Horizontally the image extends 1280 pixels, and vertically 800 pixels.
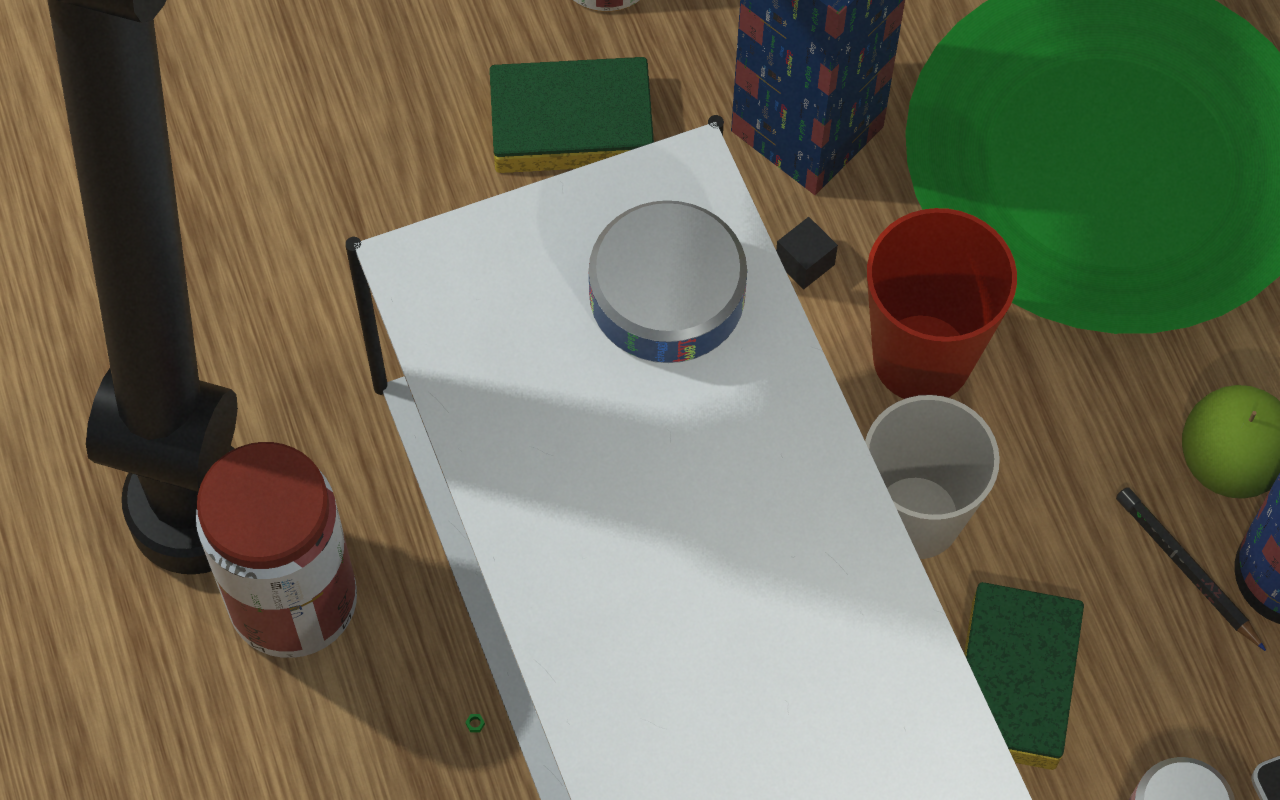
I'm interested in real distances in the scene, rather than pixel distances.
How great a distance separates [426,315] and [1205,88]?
0.57 m

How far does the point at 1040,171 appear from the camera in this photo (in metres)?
1.71

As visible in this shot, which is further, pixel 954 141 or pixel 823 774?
pixel 954 141

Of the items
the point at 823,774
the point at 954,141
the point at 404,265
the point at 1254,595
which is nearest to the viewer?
the point at 823,774

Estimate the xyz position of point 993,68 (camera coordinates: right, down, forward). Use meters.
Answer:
(0.228, -0.214, 1.739)

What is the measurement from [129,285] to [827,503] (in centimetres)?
37.9

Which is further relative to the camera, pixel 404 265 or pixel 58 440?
pixel 58 440

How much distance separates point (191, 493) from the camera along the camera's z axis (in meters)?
1.53

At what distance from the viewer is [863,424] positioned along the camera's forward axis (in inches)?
64.71

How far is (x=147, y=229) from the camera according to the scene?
1325 mm

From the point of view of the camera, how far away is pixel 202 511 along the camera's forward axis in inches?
57.14

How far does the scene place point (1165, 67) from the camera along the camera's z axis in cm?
174.6

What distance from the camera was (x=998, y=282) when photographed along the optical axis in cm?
158.8

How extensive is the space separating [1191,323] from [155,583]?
25.45 inches

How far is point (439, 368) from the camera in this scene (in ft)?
4.76

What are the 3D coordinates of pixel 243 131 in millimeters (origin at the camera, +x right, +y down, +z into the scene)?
(-255, -172, 1728)

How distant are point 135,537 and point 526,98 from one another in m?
0.38
